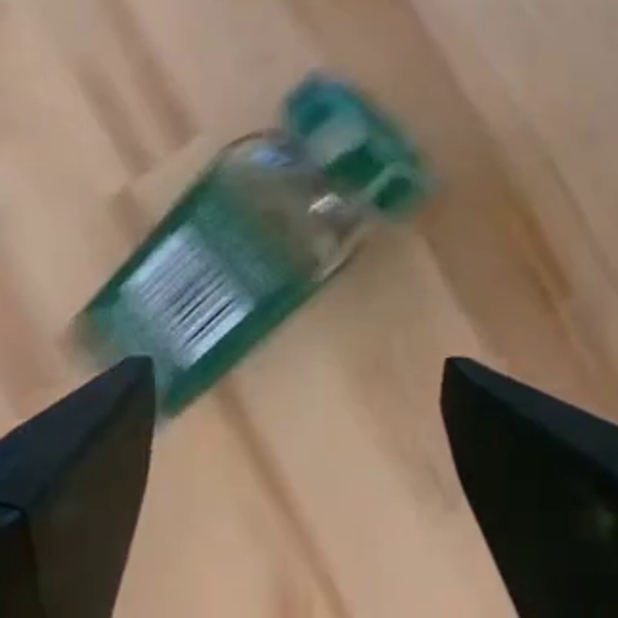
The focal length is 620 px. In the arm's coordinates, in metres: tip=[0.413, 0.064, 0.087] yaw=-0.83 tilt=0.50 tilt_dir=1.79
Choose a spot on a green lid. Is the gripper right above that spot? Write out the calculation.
Green lid: at (353, 138)
Going straight down, the gripper lands at: (402, 306)
Offset right in the image: about -0.005 m
Offset up in the image: about 0.046 m
Image right, in the arm's axes = (cos(yaw), sin(yaw)) = (cos(-0.83), sin(-0.83)) = (0.675, -0.738)
Image up, in the arm's axes = (-sin(yaw), cos(yaw)) = (0.738, 0.675)
Move = offset right * image right + offset up * image up = -0.005 * (0.675, -0.738) + 0.046 * (0.738, 0.675) = (0.031, 0.035) m
Target = tip + move = (0.413, 0.064) + (0.031, 0.035) = (0.444, 0.099) m
Length of the move = sqrt(0.031^2 + 0.035^2) = 0.047 m
Lined up (within 0.02 m)? 0.047 >= 0.02, so no
